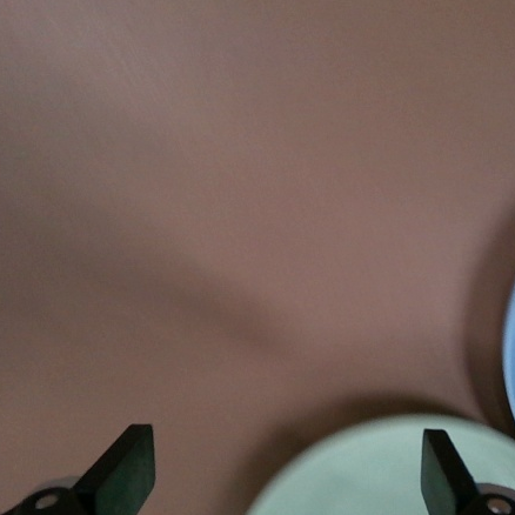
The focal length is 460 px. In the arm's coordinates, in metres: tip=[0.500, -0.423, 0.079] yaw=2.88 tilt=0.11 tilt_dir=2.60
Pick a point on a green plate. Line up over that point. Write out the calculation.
Green plate: pixel (352, 487)
Spot straight below the gripper: (282, 372)
Offset right in the picture ≈ 0.038 m
Offset up in the picture ≈ -0.069 m
Picture right, in the arm's axes = (cos(yaw), sin(yaw)) = (cos(2.88), sin(2.88)) = (-0.966, 0.259)
Picture up, in the arm's axes = (-sin(yaw), cos(yaw)) = (-0.259, -0.966)
Move = offset right × picture right + offset up × picture up = 0.038 × (-0.966, 0.259) + (-0.069) × (-0.259, -0.966) = (-0.019, 0.076) m
Target = tip + move = (0.500, -0.423) + (-0.019, 0.076) = (0.481, -0.347) m
Distance to move = √((-0.019)² + 0.076²) = 0.078 m
Lined up to begin with (within 0.02 m)? 0.078 ≥ 0.02, so no
